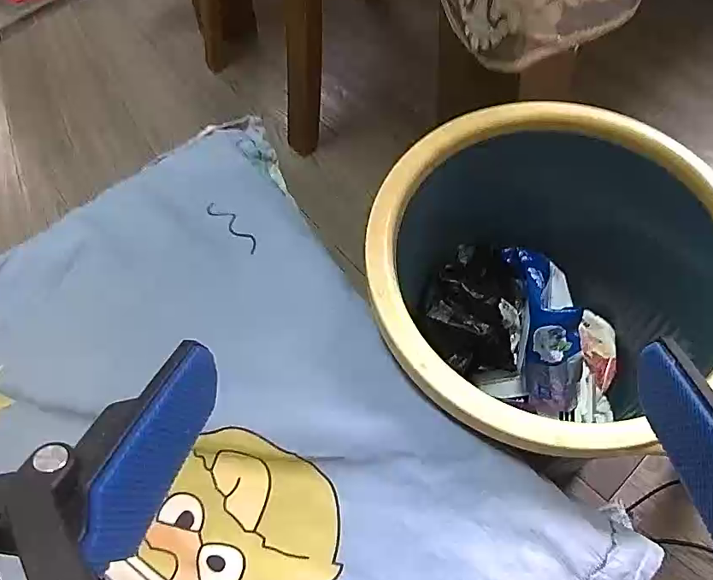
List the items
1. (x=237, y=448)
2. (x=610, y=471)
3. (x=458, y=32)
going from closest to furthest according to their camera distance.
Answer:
(x=237, y=448) < (x=458, y=32) < (x=610, y=471)

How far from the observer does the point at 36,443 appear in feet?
0.94

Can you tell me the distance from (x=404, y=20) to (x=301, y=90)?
41.1 cm

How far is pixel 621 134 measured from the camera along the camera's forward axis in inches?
13.62

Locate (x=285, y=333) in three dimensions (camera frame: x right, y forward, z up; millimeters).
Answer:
(-42, 313, -26)

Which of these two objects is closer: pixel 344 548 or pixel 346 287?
pixel 344 548

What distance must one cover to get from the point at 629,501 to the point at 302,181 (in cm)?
56.9

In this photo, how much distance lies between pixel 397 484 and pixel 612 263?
0.980 feet

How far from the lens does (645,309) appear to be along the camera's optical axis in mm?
419

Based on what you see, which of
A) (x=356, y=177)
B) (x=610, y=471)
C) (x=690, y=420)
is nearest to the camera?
(x=690, y=420)

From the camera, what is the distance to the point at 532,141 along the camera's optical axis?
0.37 metres

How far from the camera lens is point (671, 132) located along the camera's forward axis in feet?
2.31

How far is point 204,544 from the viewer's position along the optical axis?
0.25 meters

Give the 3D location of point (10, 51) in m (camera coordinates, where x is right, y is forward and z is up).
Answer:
(-0.937, 1.058, 0.561)

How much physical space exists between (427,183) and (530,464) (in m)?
0.19

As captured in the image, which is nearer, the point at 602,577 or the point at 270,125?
the point at 602,577

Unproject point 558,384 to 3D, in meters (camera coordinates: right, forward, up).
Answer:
(0.154, 0.383, -0.077)

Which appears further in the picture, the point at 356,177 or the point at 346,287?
the point at 356,177

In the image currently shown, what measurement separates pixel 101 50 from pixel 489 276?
3.343 ft

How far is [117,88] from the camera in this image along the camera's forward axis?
0.89 m

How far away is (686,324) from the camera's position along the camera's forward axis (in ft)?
1.14

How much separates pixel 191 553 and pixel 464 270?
0.992 feet

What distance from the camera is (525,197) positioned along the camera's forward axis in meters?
0.41
